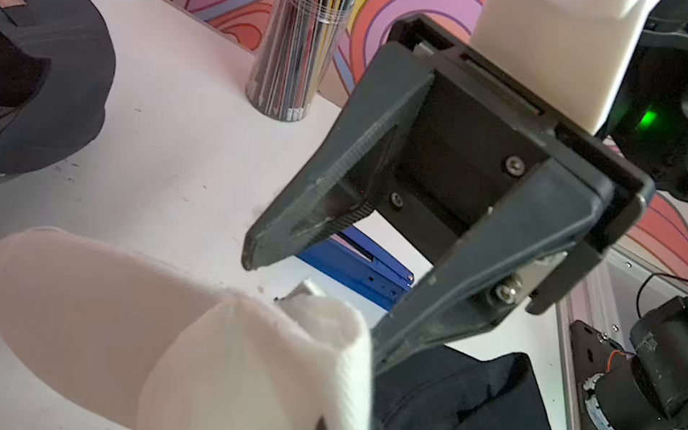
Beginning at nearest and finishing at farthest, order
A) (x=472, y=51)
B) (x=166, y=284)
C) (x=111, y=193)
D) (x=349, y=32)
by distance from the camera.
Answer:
(x=166, y=284) → (x=472, y=51) → (x=111, y=193) → (x=349, y=32)

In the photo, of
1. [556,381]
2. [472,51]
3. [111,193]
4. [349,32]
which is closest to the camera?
[472,51]

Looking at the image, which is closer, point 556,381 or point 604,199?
point 604,199

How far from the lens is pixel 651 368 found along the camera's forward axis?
450mm

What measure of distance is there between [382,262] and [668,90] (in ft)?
0.965

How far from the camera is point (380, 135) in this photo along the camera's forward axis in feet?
0.506

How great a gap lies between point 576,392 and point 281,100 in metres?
0.440

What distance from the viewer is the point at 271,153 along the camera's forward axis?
0.549 meters

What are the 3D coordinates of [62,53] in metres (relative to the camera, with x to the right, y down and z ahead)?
(-0.193, -0.104, 0.322)

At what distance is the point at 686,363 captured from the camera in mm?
427

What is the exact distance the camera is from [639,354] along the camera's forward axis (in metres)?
0.462

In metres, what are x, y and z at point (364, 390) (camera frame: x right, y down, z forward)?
(0.003, 0.026, 0.081)

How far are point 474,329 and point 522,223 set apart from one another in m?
0.047

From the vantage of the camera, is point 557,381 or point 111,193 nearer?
point 111,193

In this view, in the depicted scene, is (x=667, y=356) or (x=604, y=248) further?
(x=667, y=356)

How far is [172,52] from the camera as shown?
23.06 inches

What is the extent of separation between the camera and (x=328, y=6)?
1.628 feet

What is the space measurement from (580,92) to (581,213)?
3.7 centimetres

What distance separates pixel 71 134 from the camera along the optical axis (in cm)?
35.8

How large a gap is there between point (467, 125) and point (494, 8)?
3.6 cm

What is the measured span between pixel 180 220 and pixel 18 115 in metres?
0.165

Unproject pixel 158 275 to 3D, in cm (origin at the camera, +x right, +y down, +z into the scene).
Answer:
(-5.3, 1.6, 14.0)

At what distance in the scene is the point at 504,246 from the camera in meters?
0.133
